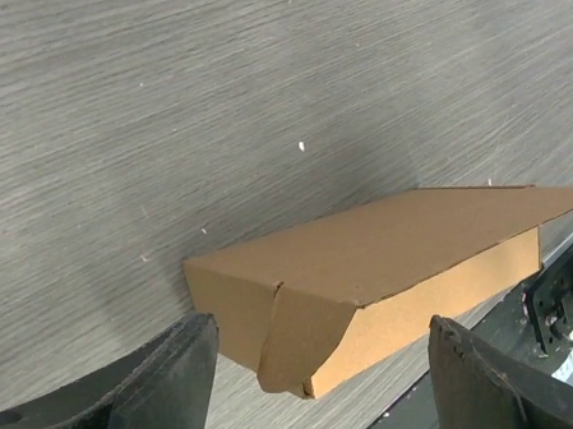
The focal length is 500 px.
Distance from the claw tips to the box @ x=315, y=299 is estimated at 32 millimeters.
